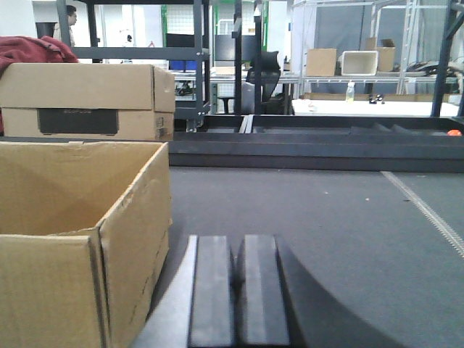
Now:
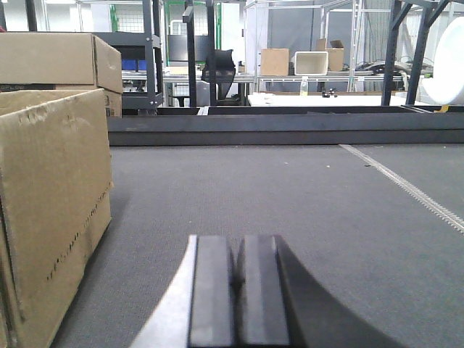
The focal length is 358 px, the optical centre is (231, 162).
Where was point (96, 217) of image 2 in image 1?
[159, 256]
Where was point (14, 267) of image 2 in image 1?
[112, 323]
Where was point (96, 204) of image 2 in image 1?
[160, 244]
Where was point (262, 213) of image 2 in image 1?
[301, 251]
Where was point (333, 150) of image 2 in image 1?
[374, 178]
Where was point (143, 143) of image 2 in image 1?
[193, 164]
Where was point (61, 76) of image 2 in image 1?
[124, 102]
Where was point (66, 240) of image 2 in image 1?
[141, 286]
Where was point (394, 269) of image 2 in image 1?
[418, 322]
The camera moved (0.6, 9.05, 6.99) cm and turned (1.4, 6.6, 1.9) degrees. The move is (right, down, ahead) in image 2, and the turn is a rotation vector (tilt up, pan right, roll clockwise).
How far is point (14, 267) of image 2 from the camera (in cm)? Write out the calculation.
Match in image 1: (112, 323)
Lens distortion: small
With the camera's turn undone = (112, 323) rotated by (-1.4, -6.6, -1.9) degrees = (68, 346)
Parallax in y = 346 − 267 = 79 px
Pixels from centre = 346 − 162 = 184 px
Depth = (focal length × move down − pixels from centre × move ahead) ÷ parallax = (358 × 9.05 − 184 × 6.99) ÷ 79 = (3239.9 − 1286.16) ÷ 79 = 1953.74 ÷ 79 = 24.7 cm
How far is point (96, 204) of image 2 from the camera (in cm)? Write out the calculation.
Match in image 1: (160, 244)
Lens distortion: small
With the camera's turn undone = (160, 244) rotated by (-1.4, -6.6, -1.9) degrees = (118, 259)
Parallax in y = 259 − 204 = 55 px
Pixels from centre = 259 − 162 = 97 px
Depth = (focal length × move down − pixels from centre × move ahead) ÷ parallax = (358 × 9.05 − 97 × 6.99) ÷ 55 = (3239.9 − 678.03) ÷ 55 = 2561.87 ÷ 55 = 46.6 cm
